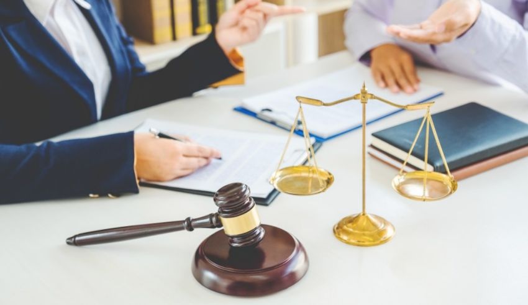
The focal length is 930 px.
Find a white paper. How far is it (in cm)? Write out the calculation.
Pixel: (333, 92)
Endpoints: (242, 105), (441, 91)
Size in pixels = √((441 − 242)² + (105 − 91)²) = 199 px
Physical size ≈ 29.1 cm
Distance from the camera = focal length × physical size / size in pixels = 930 × 29.1 / 199 = 136.0 cm
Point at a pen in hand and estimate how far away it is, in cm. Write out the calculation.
Pixel: (168, 136)
Endpoints: (148, 129), (221, 157)
Size in pixels = √((221 − 148)² + (157 − 129)²) = 78 px
Physical size ≈ 9.8 cm
Distance from the camera = focal length × physical size / size in pixels = 930 × 9.8 / 78 = 116.8 cm
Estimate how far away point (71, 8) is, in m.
1.368
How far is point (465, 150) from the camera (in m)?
1.107
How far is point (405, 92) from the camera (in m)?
1.373
